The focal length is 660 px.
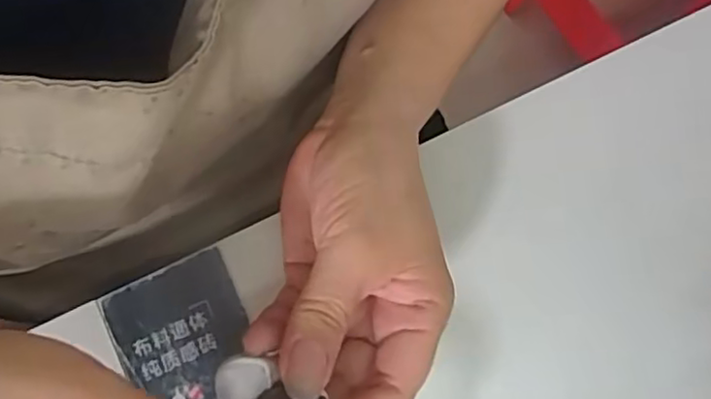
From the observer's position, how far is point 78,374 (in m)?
0.185

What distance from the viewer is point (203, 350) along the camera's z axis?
0.298 metres

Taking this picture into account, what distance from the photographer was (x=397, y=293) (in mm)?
246

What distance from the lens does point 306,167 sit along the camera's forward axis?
26.5 cm

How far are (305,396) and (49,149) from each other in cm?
11.5

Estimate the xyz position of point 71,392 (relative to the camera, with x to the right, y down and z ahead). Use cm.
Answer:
(-7.8, 5.3, 18.2)

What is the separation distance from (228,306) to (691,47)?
27.9 cm

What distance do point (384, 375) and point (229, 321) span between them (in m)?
0.091

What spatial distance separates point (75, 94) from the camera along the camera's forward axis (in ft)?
0.611

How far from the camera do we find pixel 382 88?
0.263 meters

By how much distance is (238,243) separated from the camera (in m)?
0.309

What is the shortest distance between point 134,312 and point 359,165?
13.3 centimetres

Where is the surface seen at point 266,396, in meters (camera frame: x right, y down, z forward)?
(-0.030, 0.066, 0.223)

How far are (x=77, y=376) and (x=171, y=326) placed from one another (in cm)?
11.5

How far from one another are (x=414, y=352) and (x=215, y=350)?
0.333 feet

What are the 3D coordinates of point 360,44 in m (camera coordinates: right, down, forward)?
(0.002, -0.070, 0.296)

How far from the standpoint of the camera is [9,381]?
0.182m

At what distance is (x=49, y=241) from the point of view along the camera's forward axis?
25.9cm
